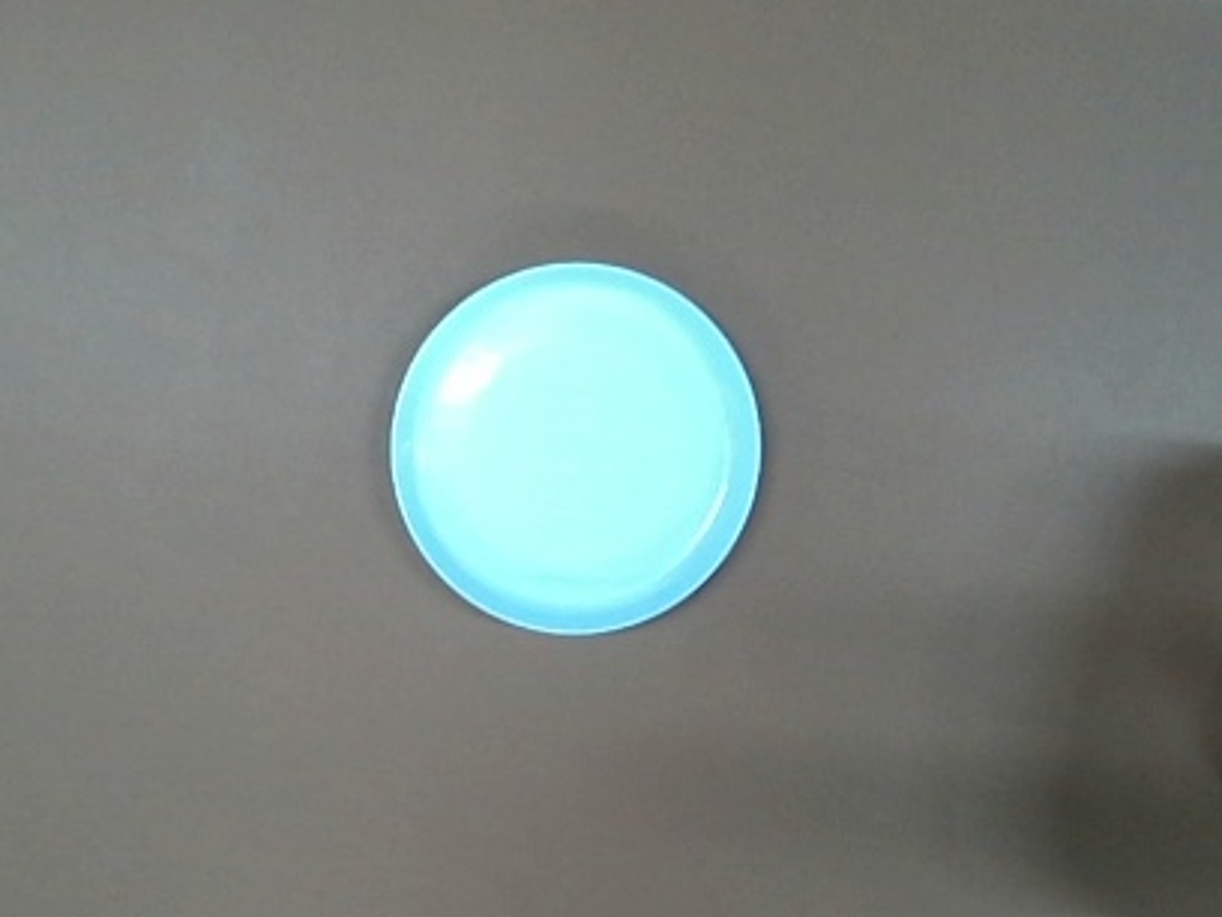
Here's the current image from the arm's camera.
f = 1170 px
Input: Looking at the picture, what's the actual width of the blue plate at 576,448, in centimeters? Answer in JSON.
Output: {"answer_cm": 18.8}
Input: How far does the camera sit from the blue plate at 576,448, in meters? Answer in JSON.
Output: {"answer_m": 0.595}
